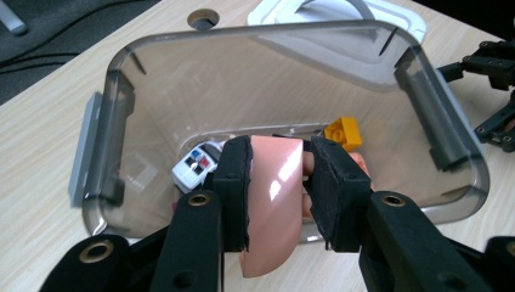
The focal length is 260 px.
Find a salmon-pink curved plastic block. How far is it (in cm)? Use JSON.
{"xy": [276, 170], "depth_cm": 10.2}
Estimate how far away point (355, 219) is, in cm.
7.8
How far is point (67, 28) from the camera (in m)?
1.300
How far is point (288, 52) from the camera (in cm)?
23.3
